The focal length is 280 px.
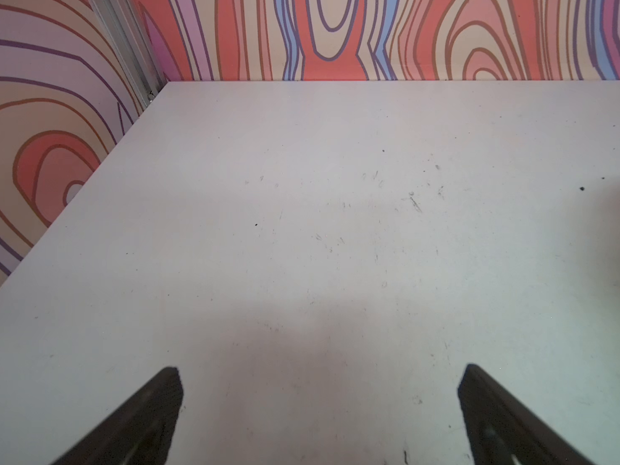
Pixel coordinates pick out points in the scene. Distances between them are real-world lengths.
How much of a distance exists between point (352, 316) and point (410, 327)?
0.036 m

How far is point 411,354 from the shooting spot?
0.547 feet

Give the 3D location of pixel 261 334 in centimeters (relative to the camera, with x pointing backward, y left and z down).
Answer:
(-17.9, 3.0, 5.9)

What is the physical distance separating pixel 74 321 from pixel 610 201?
411mm

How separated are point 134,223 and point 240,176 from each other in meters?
0.097

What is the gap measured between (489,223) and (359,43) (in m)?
0.287

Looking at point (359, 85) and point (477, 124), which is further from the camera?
point (359, 85)

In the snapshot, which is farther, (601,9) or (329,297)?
(601,9)

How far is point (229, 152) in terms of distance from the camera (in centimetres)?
29.3

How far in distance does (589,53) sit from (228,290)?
516mm

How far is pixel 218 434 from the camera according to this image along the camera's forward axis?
0.492ft

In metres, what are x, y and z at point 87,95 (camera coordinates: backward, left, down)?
(-0.341, 0.268, -0.155)

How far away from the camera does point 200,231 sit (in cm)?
23.2

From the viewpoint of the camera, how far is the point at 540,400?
0.149m

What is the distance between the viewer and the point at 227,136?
12.18 inches

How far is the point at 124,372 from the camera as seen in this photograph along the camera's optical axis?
171 mm

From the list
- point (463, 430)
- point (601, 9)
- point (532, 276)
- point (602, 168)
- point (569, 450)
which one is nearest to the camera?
point (569, 450)

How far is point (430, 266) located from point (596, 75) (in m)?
0.412

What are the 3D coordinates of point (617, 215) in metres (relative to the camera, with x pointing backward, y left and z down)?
(-0.216, -0.241, -0.012)

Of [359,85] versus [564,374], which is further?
[359,85]

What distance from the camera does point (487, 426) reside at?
0.081m

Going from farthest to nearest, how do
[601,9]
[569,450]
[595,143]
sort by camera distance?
[601,9]
[595,143]
[569,450]

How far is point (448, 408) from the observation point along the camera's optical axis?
150 millimetres
